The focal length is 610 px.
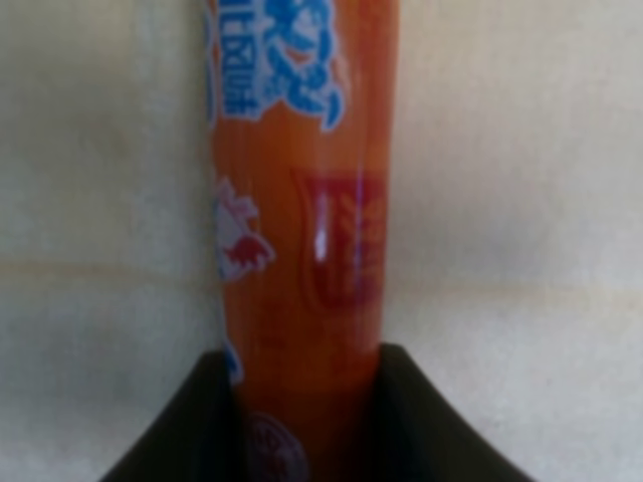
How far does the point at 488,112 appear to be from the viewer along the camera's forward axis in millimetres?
111

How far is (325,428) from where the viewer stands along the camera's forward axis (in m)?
0.099

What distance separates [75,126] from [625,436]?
12.4 centimetres

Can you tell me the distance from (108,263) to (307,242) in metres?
0.045

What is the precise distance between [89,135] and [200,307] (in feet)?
0.120

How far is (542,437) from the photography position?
13.0 centimetres

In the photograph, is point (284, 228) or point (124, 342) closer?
point (284, 228)

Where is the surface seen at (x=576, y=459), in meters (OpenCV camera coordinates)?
(0.053, 0.043, 0.132)

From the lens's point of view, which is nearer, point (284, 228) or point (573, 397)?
point (284, 228)

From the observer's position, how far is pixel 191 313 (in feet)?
0.385

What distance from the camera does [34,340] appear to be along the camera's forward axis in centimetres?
11.7

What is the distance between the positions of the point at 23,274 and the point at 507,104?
93 mm

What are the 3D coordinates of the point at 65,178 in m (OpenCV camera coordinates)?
(-0.046, -0.013, 0.109)

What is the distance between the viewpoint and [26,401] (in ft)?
0.394

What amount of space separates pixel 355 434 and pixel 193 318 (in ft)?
0.125

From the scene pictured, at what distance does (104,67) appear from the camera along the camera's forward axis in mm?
105

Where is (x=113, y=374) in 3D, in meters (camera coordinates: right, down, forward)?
(-0.041, 0.023, 0.120)

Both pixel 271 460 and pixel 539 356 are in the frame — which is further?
pixel 539 356

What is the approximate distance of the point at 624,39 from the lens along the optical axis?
4.29 inches

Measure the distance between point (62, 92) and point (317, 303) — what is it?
0.188 ft

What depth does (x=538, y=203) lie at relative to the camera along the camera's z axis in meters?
0.116
